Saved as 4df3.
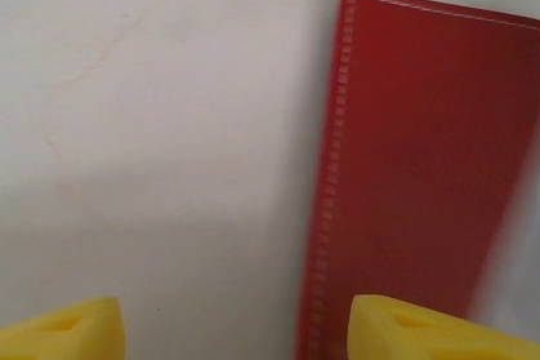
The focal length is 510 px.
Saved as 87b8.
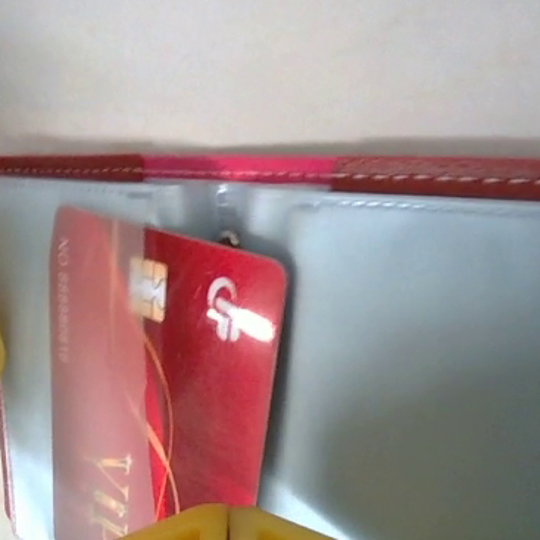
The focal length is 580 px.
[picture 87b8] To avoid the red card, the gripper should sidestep right.
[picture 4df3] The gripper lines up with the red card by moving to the right.
